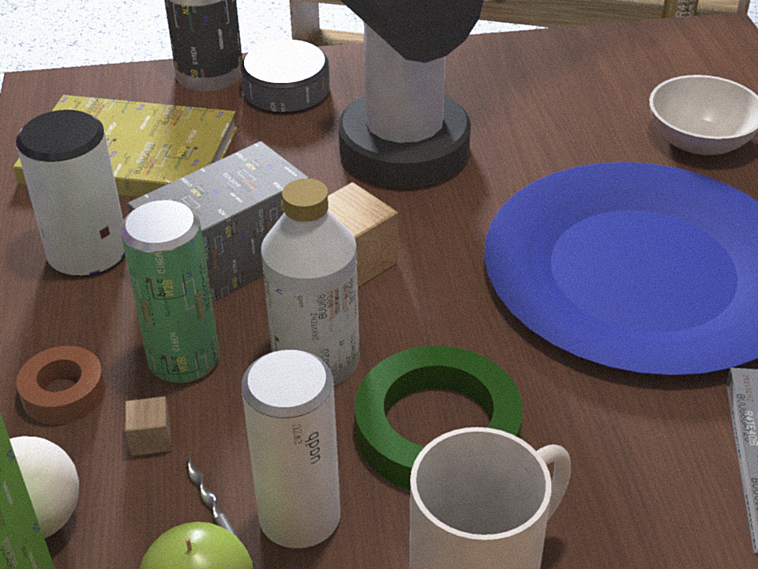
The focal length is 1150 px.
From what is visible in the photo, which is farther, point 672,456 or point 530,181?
point 530,181

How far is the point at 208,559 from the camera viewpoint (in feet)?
2.157

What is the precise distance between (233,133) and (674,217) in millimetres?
410

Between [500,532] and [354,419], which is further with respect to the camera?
[354,419]

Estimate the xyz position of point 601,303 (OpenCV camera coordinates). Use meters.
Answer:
(0.173, 0.014, 0.895)

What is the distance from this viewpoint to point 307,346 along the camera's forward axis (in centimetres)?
80.7

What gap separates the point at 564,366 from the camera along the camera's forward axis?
0.851 metres

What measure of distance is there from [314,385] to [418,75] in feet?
1.272

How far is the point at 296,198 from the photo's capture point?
75.2cm

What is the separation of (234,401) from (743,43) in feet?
2.256

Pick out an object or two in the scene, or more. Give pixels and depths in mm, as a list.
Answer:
- can [171,290]: 777 mm

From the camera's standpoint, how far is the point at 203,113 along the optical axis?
107.1cm

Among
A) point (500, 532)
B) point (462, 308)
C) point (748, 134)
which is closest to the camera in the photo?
point (500, 532)

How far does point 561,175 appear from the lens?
3.283ft

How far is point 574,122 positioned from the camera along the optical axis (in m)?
1.086

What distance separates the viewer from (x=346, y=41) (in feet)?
6.963

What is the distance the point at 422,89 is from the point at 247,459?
362 millimetres

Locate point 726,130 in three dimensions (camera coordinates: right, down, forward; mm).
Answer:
(323, -142, 1066)
